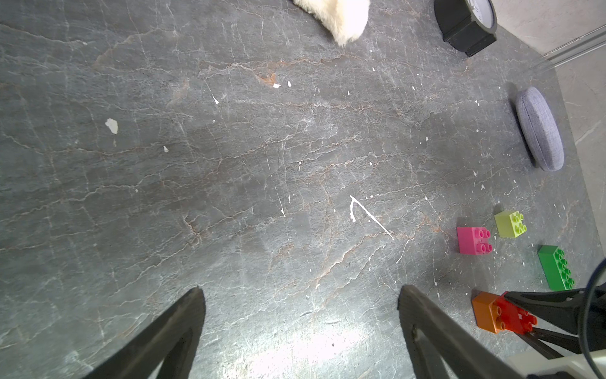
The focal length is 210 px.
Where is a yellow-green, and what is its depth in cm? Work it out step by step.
Position in the image: (510, 223)
Edges: (497, 227), (522, 221)
Apparent span = √((522 − 497)² + (227 − 221)²) = 26 px
True span ≈ 3.7 cm
Depth = focal length × true span ÷ apparent span = 210 × 3.7 ÷ 26 = 29.9 cm
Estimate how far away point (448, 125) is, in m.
0.316
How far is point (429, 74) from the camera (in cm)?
31.7
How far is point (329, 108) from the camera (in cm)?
22.4
